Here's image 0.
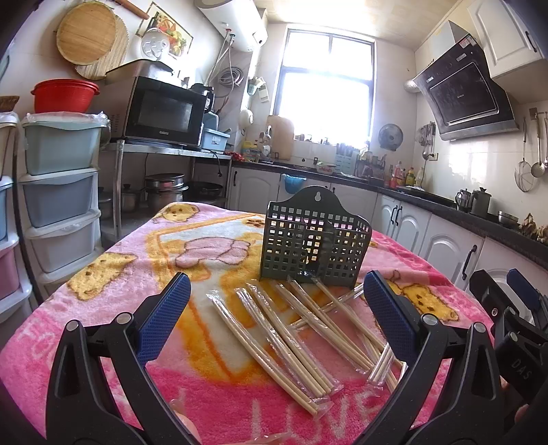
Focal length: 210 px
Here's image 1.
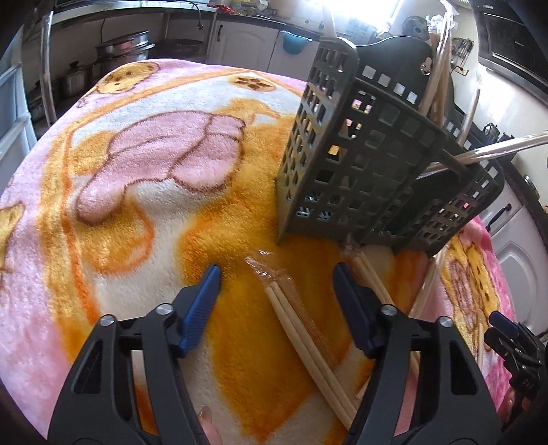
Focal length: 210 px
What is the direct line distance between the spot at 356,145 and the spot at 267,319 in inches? 3.9 in
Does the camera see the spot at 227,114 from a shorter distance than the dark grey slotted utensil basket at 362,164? no
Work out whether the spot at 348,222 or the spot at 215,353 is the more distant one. the spot at 348,222
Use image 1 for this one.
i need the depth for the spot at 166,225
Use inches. 4.8 in
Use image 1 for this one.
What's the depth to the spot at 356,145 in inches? 3.5 in
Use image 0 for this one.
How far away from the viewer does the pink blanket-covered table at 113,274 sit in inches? 10.3 in
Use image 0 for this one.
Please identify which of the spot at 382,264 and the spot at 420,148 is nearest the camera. the spot at 382,264
